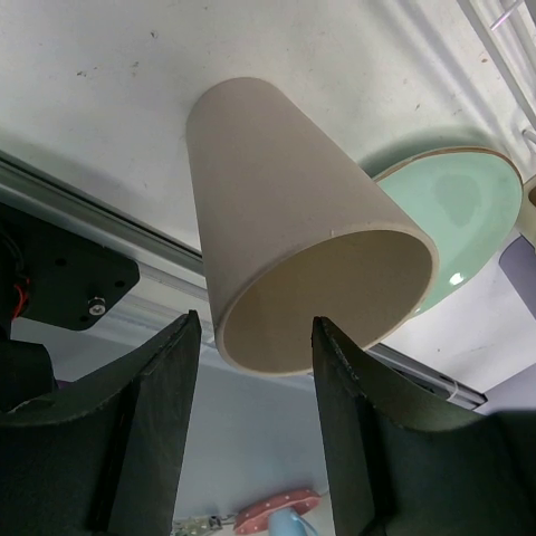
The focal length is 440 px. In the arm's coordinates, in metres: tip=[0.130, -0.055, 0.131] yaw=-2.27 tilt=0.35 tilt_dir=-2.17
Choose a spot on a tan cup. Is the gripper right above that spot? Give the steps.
Tan cup: pixel (304, 240)
Spot straight below the gripper: (180, 131)
Offset right in the picture ~ 0.015 m
Offset up in the picture ~ 0.036 m, ignoring height (the point only appears below the landing spot because of the viewpoint)
Picture right, in the arm's axes = (cos(yaw), sin(yaw)) = (cos(-2.27), sin(-2.27)) = (-0.644, -0.765)
Picture up, in the arm's axes = (-sin(yaw), cos(yaw)) = (0.765, -0.644)
Move = offset right * picture right + offset up * picture up = 0.015 * (-0.644, -0.765) + 0.036 * (0.765, -0.644) = (0.018, -0.035) m
Goal = tip + move = (0.130, -0.055) + (0.018, -0.035) = (0.148, -0.090) m
Length of the move = sqrt(0.018**2 + (-0.035)**2) = 0.039 m
Lined up (within 0.02 m)? 0.039 >= 0.02, so no
